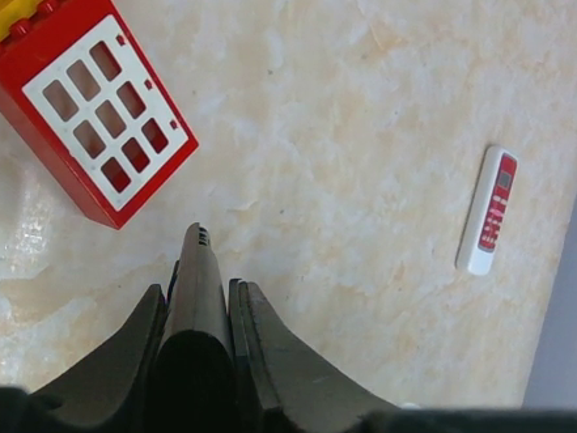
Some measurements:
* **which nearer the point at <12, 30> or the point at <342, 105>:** point at <12, 30>
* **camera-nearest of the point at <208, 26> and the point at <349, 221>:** point at <208, 26>
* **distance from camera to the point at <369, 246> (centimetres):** 49.2
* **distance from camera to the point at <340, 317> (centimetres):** 48.1
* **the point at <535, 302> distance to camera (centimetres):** 82.2
